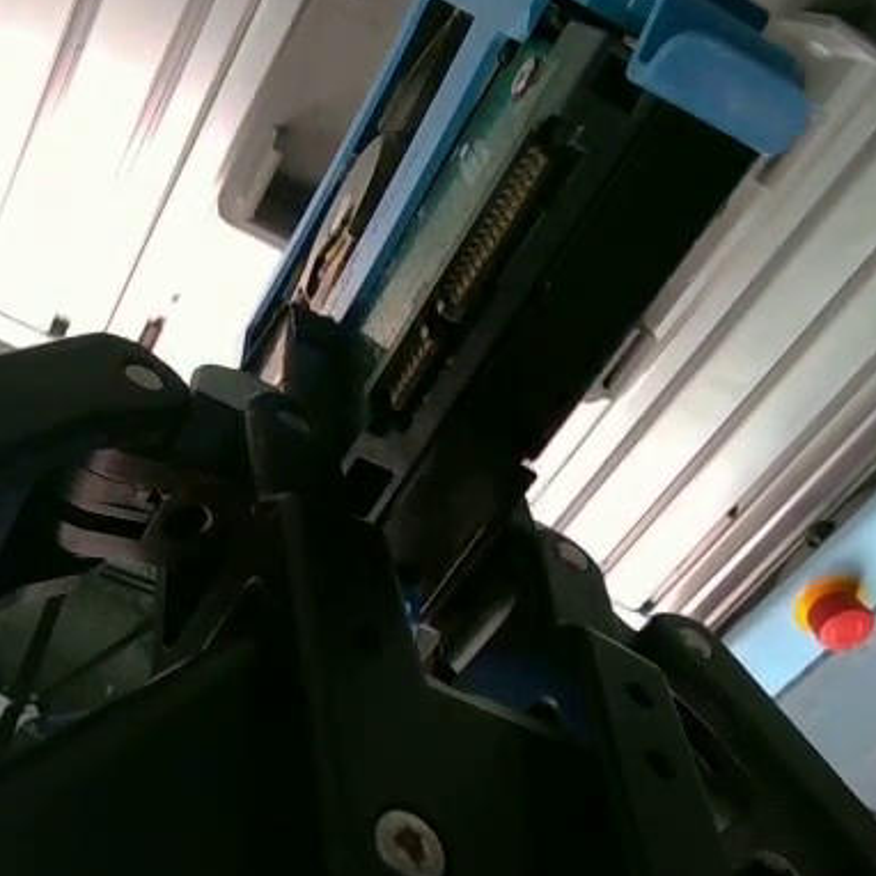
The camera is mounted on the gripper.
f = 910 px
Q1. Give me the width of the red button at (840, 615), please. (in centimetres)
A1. About 3.1 cm.

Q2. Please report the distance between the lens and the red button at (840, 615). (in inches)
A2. I'd say 17.8 in.

